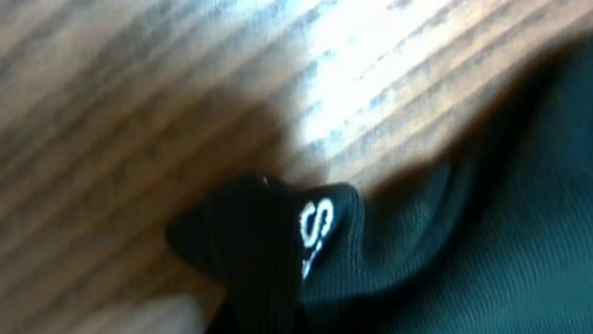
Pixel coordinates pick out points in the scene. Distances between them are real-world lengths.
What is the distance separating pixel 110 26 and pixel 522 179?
10.0 cm

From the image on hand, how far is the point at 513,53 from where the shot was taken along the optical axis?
0.103 m

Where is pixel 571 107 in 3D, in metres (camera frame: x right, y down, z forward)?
(0.066, -0.015, 0.105)

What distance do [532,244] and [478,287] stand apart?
1.6 centimetres

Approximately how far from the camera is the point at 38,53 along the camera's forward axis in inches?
3.22

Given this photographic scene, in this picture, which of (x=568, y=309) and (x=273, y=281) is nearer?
(x=273, y=281)

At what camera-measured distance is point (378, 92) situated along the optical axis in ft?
0.324

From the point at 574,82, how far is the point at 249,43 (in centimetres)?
7.9

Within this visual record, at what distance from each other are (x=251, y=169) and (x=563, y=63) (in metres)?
0.080

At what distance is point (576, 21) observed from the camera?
10.4 centimetres

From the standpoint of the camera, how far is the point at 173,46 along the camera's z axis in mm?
87

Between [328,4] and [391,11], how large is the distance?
14 mm

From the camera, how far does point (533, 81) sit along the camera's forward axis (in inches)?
4.18

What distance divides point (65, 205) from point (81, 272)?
0.016 metres

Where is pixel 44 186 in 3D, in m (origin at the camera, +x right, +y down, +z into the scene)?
(-0.055, 0.004, 0.088)

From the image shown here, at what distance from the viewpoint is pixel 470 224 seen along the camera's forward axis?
0.106m

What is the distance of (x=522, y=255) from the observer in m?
0.104

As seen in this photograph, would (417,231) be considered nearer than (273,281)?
No

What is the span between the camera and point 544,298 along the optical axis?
111mm

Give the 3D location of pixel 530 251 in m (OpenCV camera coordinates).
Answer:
(0.055, 0.020, 0.104)

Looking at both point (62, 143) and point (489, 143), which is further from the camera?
point (489, 143)
